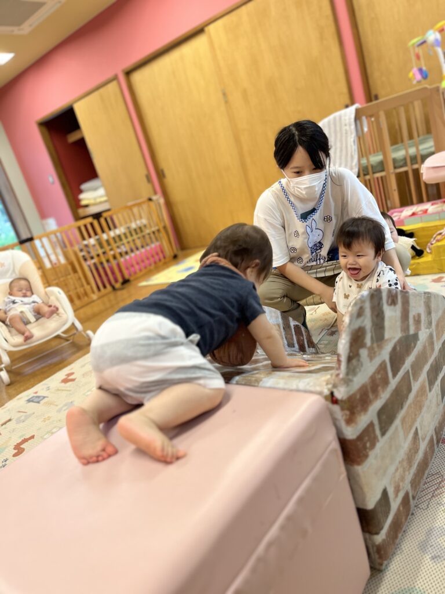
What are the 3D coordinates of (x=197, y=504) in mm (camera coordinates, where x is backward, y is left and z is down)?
(-616, 35, 295)

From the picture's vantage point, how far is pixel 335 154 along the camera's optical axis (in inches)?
121

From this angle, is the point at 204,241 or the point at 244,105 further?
the point at 204,241

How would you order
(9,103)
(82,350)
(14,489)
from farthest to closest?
(9,103) > (82,350) > (14,489)

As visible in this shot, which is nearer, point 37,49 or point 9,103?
point 37,49

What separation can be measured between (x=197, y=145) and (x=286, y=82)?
4.18 ft

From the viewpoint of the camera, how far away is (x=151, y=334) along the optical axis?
2.88 ft

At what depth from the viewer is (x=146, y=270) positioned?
5105 millimetres

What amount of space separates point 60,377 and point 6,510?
1871 mm

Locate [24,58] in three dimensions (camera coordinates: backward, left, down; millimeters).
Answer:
(-5406, 2474, -2981)

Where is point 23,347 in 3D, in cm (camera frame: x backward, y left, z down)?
(-282, 130, 33)

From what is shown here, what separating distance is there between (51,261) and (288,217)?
10.7ft

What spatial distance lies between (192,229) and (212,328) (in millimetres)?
4505

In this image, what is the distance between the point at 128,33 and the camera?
472cm

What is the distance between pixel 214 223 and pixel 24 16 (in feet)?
9.09

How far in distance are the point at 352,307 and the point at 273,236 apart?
3.08ft

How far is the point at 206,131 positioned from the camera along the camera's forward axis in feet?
15.4

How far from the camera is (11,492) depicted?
33.5 inches

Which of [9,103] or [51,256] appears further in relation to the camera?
[9,103]

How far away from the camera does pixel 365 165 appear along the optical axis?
3305mm

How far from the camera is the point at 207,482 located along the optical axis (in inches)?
25.7

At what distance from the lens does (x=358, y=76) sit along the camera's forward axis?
3.58 m

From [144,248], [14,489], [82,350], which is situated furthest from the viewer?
[144,248]
